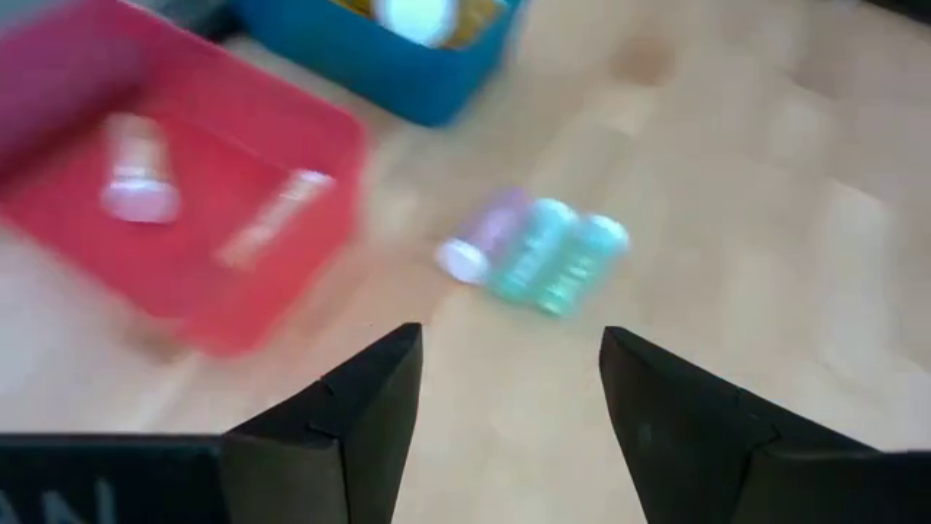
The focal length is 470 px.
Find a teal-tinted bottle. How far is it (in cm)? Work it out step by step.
Location: (600, 242)
Opposite edges: (539, 306), (616, 223)
Apparent size = √((616 - 539)² + (306 - 223)²) = 113 px
Real size ≈ 6.6 cm
Distance = focal length × real size / apparent size = 470 × 6.6 / 113 = 27.5 cm
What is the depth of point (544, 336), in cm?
25.9
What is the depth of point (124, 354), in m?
0.226
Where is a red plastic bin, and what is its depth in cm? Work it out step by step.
Location: (98, 60)
Opposite edges: (101, 281), (220, 48)
Apparent size = √((220 - 101)² + (281 - 48)²) = 262 px
Real size ≈ 13.7 cm
Distance = focal length × real size / apparent size = 470 × 13.7 / 262 = 24.6 cm
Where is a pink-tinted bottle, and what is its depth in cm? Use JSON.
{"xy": [467, 253], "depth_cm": 25.3}
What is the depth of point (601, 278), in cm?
28.3
